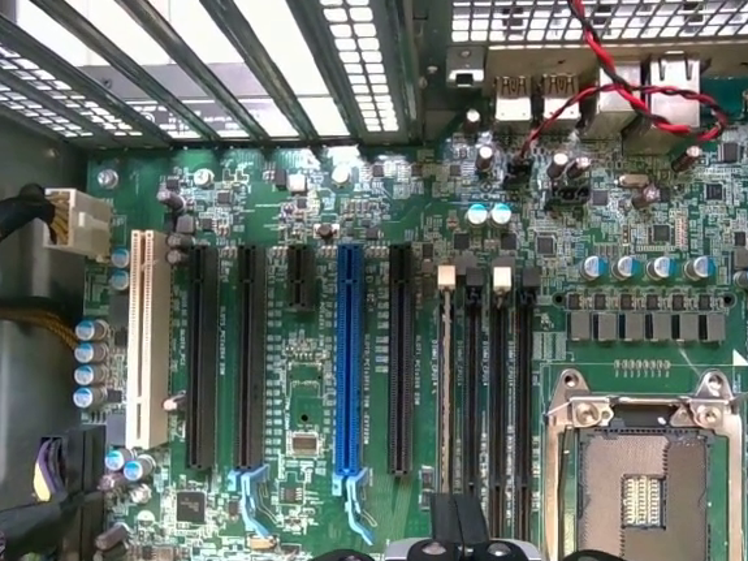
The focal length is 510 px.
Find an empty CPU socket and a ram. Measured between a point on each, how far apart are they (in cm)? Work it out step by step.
Empty CPU socket: pixel (641, 483), depth ≈ 20.1 cm
Ram: pixel (446, 378), depth ≈ 20.4 cm
Difference across the image ≈ 8.7 cm
Depth difference = 20.4 - 20.1 = 0.3 cm
Total distance = √(difference across the image² + depth difference²) = √(8.7² + 0.3²) = 8.7 cm
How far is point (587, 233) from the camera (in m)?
0.206
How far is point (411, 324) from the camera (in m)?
0.205
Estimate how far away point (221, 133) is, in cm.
20.6
